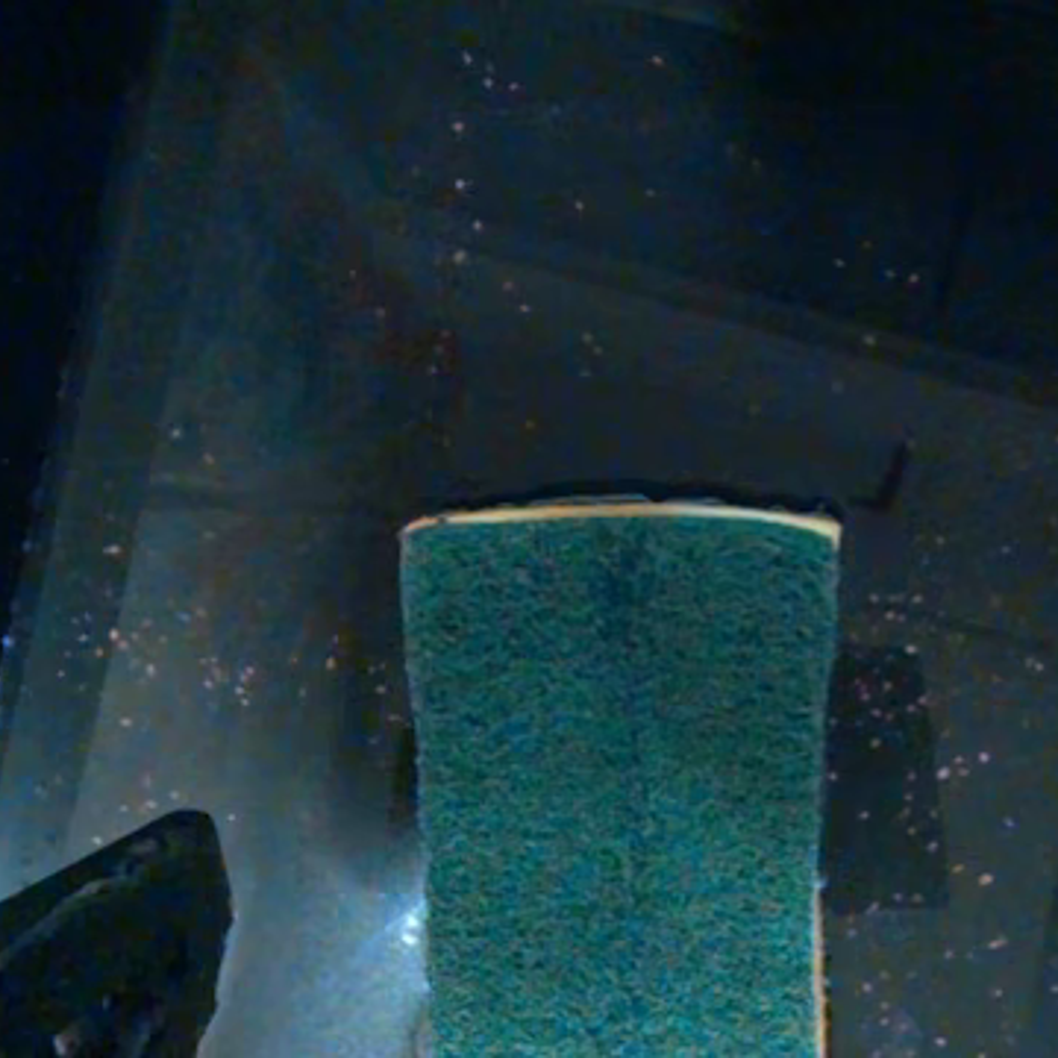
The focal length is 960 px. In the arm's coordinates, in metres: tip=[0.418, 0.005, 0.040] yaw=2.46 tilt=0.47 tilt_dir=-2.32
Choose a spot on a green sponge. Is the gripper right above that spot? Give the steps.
Green sponge: pixel (618, 621)
Spot straight below the gripper: (659, 809)
Gap right in the picture ≈ -0.005 m
Gap up in the picture ≈ 0.023 m
Picture right, in the arm's axes = (cos(yaw), sin(yaw)) = (cos(2.46), sin(2.46)) = (-0.777, 0.630)
Picture up, in the arm's axes = (-sin(yaw), cos(yaw)) = (-0.630, -0.777)
Move = gap right * picture right + gap up * picture up = -0.005 * (-0.777, 0.630) + 0.023 * (-0.630, -0.777) = (-0.011, -0.021) m
New position = tip + move = (0.418, 0.005) + (-0.011, -0.021) = (0.407, -0.016) m
Distance to move = sqrt((-0.011)^2 + (-0.021)^2) = 0.024 m
Lined up (within 0.02 m)? 0.024 >= 0.02, so no
